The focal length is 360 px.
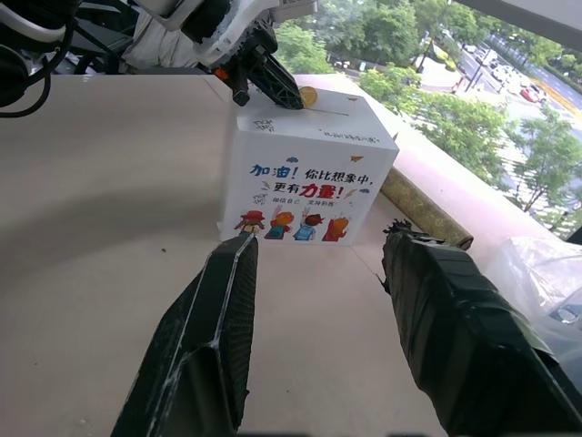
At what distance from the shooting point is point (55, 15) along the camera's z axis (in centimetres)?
28.1

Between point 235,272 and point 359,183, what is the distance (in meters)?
0.34

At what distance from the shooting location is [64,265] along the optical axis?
340mm

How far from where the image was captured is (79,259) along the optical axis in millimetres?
348

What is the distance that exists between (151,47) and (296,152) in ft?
3.07

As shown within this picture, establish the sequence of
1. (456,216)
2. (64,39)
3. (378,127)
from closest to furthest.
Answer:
(64,39) → (378,127) → (456,216)

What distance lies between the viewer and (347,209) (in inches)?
16.54

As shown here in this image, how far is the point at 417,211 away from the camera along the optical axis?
501 millimetres

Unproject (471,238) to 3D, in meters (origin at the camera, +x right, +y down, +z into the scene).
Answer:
(0.248, 0.039, 0.477)

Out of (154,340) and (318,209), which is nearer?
(154,340)

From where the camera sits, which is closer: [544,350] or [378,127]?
[544,350]

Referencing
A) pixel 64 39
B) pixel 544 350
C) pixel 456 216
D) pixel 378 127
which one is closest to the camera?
pixel 544 350

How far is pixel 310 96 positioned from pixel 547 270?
32.9 cm

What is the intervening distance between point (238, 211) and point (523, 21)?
604 millimetres

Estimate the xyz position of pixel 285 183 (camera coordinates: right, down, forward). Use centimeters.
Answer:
(-0.2, -2.9, 38.5)

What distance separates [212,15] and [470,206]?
46.6cm

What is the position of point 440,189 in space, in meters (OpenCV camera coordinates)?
(0.250, -0.033, 0.581)

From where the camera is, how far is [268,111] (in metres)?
0.37

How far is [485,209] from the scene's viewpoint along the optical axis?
1.845 ft

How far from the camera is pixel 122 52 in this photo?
112.3cm

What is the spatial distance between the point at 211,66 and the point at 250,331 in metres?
0.30

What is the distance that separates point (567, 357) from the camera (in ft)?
1.13

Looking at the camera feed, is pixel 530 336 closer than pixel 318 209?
Yes
